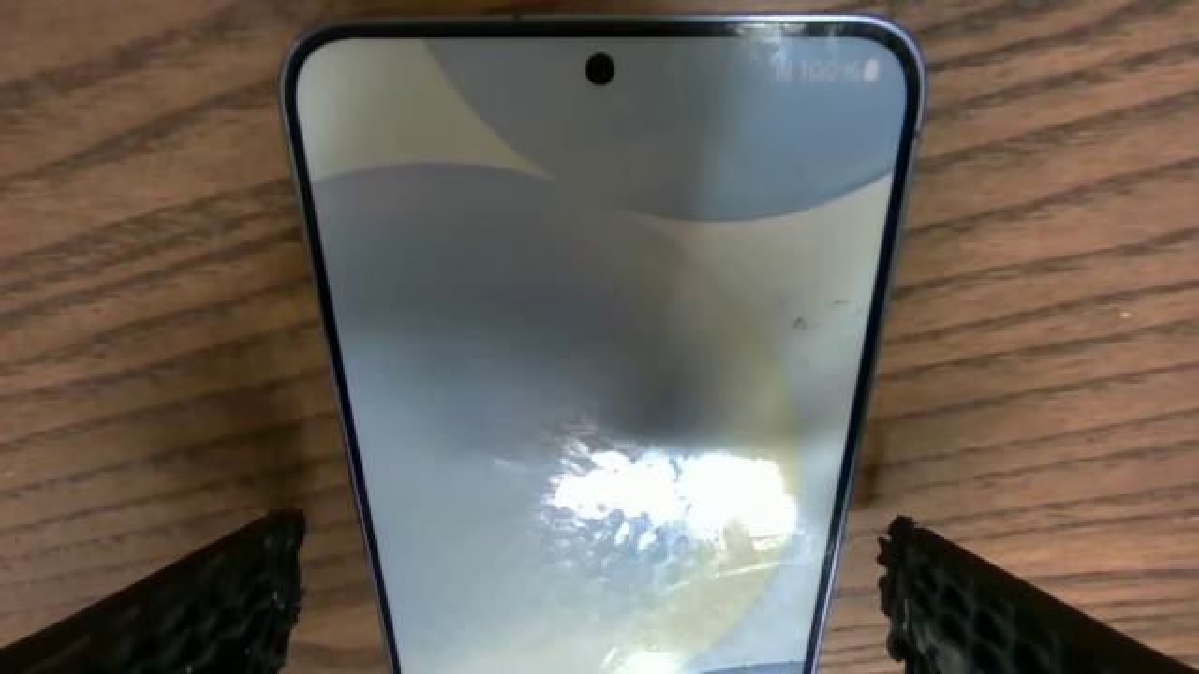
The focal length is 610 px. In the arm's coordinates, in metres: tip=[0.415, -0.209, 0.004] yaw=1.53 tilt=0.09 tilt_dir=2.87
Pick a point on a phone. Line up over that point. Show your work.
Phone: at (606, 188)
Spot straight below the gripper: (595, 548)
Error right in the picture ≈ 0.001 m
Error up in the picture ≈ 0.056 m
Picture right, in the arm's axes = (cos(yaw), sin(yaw)) = (cos(1.53), sin(1.53)) = (0.041, 0.999)
Picture up, in the arm's axes = (-sin(yaw), cos(yaw)) = (-0.999, 0.041)
Move = error right * picture right + error up * picture up = 0.001 * (0.041, 0.999) + 0.056 * (-0.999, 0.041) = (-0.056, 0.003) m
New position = tip + move = (0.415, -0.209) + (-0.056, 0.003) = (0.359, -0.206) m
Distance to move = sqrt((-0.056)^2 + 0.003^2) = 0.056 m
Lined up before moving (within 0.02 m)? 0.056 >= 0.02, so no
